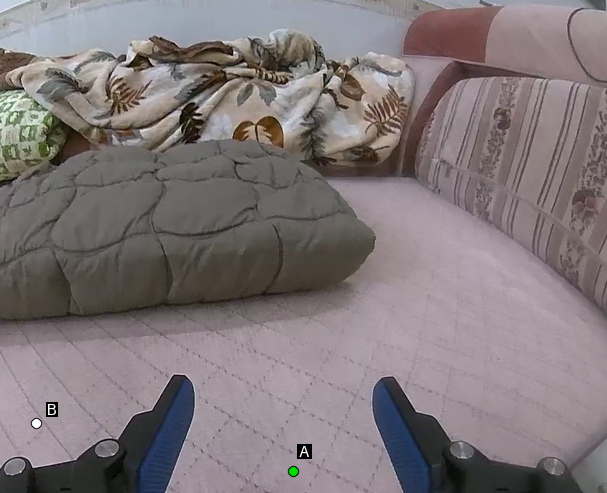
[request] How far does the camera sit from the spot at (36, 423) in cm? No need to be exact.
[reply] 17 cm
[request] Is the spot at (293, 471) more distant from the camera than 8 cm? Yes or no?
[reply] Yes
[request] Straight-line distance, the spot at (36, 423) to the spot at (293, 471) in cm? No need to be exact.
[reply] 19 cm
